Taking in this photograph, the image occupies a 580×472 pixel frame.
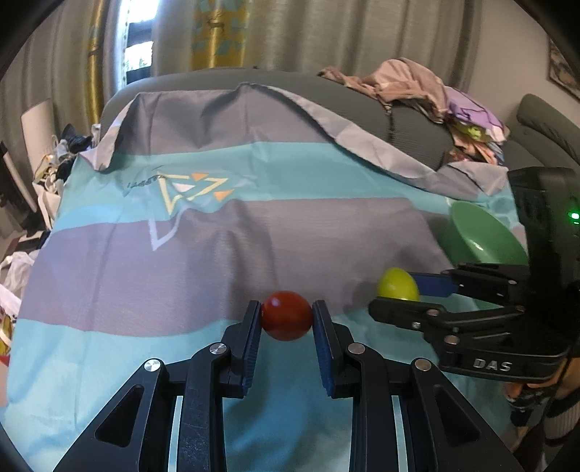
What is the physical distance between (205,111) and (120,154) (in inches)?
8.43

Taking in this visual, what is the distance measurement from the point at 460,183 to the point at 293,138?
1.642ft

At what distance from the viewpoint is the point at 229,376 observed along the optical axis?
0.223 ft

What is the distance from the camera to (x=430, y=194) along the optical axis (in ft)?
1.409

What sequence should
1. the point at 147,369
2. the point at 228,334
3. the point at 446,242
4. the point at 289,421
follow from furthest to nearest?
the point at 446,242, the point at 289,421, the point at 228,334, the point at 147,369

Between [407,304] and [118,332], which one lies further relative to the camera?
[118,332]

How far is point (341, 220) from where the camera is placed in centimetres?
29.8

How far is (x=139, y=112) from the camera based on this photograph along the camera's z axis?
0.333 m

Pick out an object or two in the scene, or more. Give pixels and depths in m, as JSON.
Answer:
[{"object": "grey sofa", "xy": [417, 120], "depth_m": 0.506}, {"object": "round red fruit", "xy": [286, 314], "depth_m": 0.106}, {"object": "green bowl", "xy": [478, 236], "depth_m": 0.312}, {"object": "green fruit", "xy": [397, 285], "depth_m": 0.146}]

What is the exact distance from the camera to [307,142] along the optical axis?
46.6 cm

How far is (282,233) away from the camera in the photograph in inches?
10.81

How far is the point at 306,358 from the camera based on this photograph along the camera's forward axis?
0.178m

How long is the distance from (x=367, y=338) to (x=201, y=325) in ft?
0.505

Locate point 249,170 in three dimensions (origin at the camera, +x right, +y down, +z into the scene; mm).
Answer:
(-74, -147, 396)

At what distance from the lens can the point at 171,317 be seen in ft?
0.599

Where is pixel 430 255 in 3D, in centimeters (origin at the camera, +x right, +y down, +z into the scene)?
(19.2, 0.8, 26.1)

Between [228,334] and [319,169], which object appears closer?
[228,334]

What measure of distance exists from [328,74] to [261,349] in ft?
2.181
